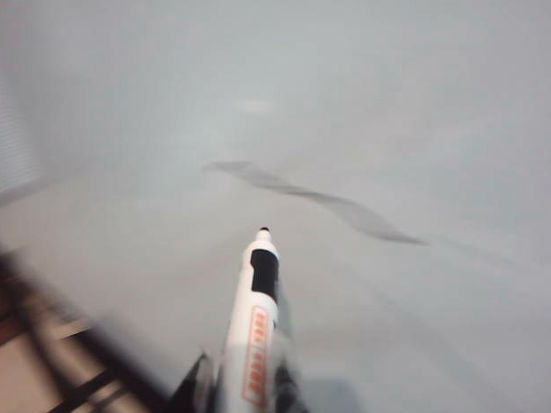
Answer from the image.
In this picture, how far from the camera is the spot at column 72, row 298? 58.0 centimeters
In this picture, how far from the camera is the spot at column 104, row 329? 53.9 centimeters
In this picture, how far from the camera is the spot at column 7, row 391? 121.0 centimeters
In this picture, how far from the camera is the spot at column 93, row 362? 56.9 centimeters
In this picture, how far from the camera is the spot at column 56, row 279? 59.6 centimeters
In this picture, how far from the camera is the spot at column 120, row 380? 54.4 centimeters
